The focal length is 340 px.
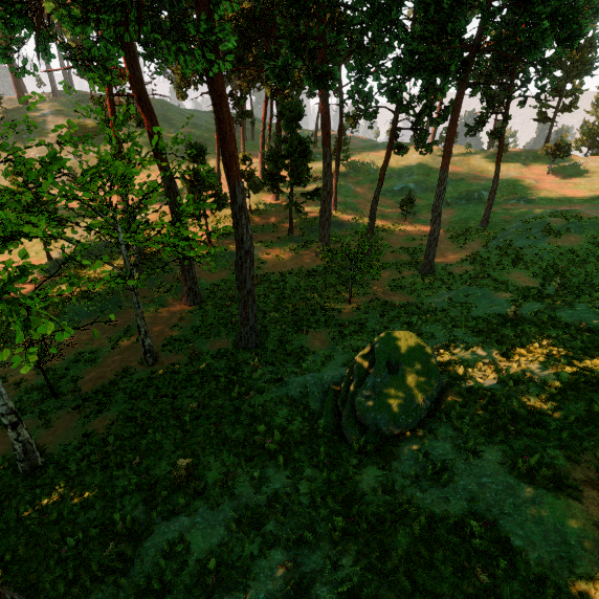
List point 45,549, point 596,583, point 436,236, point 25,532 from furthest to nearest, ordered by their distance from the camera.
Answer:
point 436,236 → point 25,532 → point 45,549 → point 596,583

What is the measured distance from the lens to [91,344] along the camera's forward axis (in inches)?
776

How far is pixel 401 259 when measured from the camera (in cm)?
2951

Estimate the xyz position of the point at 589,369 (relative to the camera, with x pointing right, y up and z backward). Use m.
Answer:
(9.29, -2.24, -10.60)

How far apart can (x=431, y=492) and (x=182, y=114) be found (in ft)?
285

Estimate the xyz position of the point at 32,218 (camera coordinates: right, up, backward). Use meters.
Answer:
(-4.66, 1.42, -5.95)

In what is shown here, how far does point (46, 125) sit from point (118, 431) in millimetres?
72738

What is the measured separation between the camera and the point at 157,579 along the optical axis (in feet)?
23.4

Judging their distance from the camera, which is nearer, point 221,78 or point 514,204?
point 221,78

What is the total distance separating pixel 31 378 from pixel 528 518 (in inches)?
843

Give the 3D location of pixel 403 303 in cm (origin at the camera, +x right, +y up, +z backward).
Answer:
(696, -25, -2225)

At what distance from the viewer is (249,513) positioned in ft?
26.2

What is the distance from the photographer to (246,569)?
6788 millimetres

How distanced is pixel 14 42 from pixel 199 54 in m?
9.33

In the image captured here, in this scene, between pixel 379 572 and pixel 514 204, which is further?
pixel 514 204

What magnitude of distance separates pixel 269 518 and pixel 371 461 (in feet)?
9.81

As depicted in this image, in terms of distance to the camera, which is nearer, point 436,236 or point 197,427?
point 197,427

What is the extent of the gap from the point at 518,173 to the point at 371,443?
52.8m

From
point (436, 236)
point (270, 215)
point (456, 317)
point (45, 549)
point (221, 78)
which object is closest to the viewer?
point (45, 549)

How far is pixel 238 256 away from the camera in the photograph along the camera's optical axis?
16350 mm

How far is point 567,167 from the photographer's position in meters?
51.1

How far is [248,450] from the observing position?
1034 cm

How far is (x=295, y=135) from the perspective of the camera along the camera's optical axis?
30637 mm
